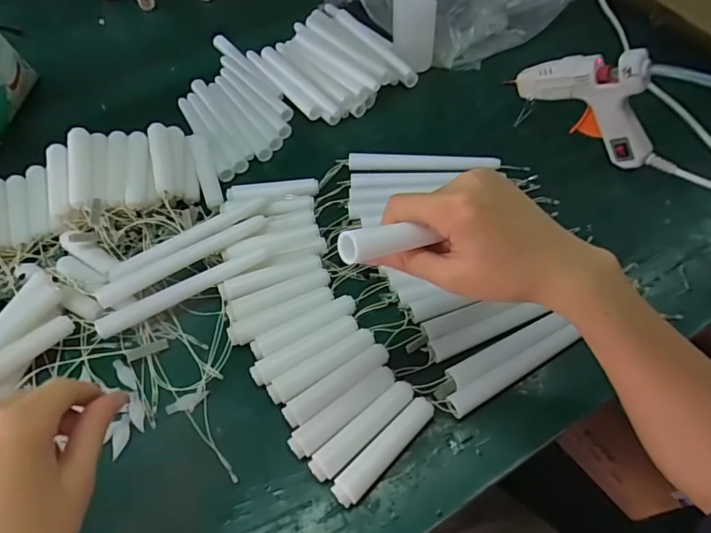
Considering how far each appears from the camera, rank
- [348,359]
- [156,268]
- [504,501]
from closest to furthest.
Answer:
[348,359], [156,268], [504,501]

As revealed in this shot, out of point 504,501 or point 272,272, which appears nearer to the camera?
point 272,272

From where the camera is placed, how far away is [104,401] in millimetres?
262

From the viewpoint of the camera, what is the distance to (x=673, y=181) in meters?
0.43

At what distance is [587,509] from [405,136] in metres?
0.99

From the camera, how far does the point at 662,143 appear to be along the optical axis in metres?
0.47

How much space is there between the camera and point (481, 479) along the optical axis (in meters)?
0.32

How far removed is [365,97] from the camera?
20.43 inches

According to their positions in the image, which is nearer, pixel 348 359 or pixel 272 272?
pixel 348 359

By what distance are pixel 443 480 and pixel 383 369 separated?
0.09m

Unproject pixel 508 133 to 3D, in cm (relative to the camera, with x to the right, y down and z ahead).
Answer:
(16.1, -14.0, 50.1)

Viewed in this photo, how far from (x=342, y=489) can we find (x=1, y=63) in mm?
570

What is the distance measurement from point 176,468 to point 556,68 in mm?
461

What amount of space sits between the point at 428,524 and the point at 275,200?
0.29 m

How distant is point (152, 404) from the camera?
1.207 feet

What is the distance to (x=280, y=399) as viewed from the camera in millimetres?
351

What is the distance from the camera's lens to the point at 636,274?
0.40 meters

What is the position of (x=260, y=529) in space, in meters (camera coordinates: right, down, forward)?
(-0.064, 0.176, 0.318)

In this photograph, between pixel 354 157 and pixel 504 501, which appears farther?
pixel 504 501

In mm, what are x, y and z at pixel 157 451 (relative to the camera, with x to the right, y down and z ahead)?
(-145, 135, 350)

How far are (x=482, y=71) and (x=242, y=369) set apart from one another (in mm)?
438

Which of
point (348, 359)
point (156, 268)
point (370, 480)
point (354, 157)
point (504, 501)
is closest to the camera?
point (370, 480)

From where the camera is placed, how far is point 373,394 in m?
0.35
